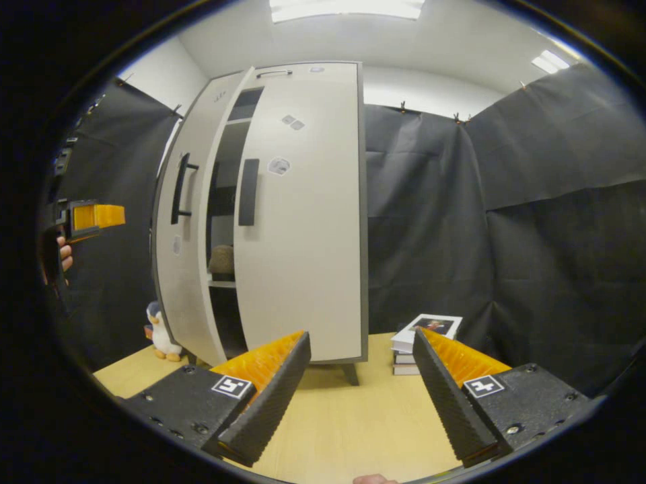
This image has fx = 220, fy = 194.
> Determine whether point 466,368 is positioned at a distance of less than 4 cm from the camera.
nope
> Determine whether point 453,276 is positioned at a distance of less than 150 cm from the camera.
yep
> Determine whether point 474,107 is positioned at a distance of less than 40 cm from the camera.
nope
